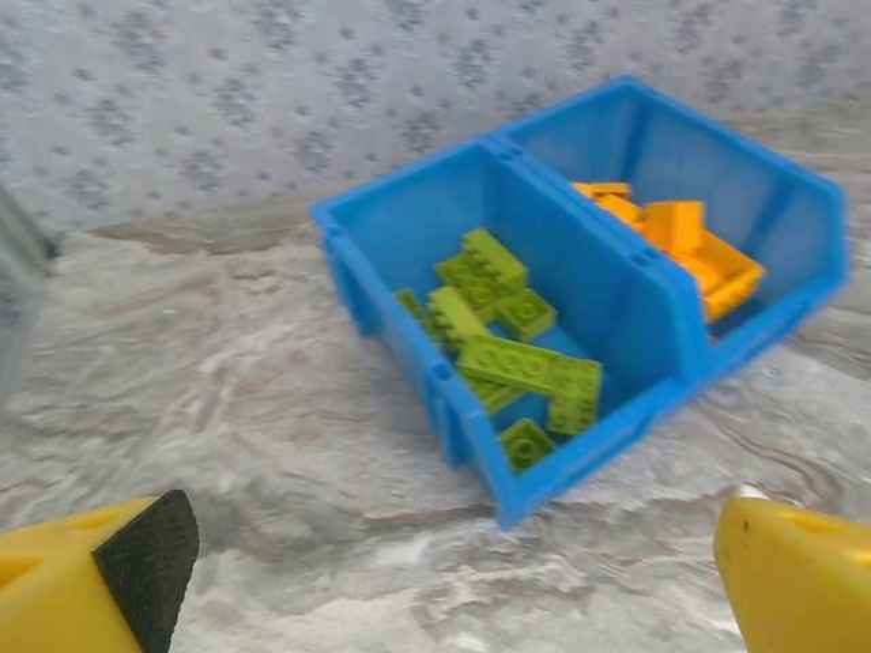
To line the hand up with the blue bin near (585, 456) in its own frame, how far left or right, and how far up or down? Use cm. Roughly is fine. You'd move 8 centimetres to the right and 13 centimetres down.
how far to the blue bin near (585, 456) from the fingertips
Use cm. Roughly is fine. 23 centimetres.
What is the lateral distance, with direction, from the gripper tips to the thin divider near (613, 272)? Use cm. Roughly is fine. Roughly 10 centimetres to the right.
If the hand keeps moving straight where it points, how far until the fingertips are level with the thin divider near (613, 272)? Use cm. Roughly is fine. 25 centimetres.
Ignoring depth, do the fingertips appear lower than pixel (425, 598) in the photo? No.
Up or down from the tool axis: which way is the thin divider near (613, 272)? It's down.
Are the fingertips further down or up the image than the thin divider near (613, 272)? The fingertips are further down in the image.
